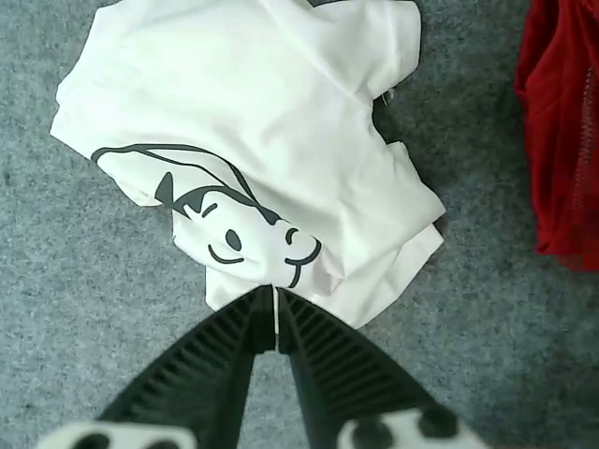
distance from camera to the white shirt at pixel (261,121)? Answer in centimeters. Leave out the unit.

20.7

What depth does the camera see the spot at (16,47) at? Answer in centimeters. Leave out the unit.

27.0

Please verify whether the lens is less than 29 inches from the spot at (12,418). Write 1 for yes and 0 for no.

1

